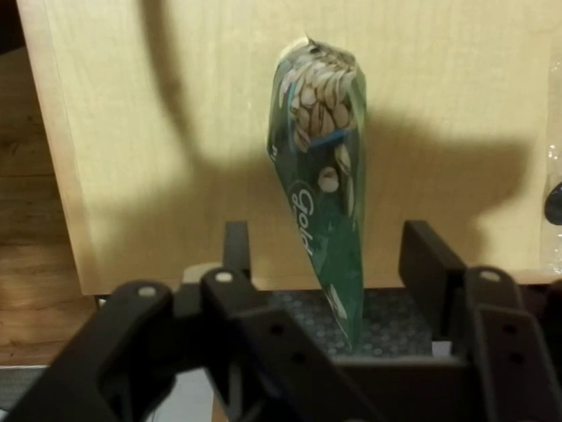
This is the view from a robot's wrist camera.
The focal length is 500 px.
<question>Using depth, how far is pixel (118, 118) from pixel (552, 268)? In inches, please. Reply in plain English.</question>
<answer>About 15.3 inches apart.</answer>
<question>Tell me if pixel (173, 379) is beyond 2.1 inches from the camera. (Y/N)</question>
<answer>Y.</answer>
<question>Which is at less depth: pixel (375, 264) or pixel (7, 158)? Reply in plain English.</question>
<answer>Pretty sure it's pixel (375, 264).</answer>
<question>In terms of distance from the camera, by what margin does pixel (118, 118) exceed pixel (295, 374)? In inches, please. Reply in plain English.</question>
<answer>Around 11.6 inches deeper.</answer>
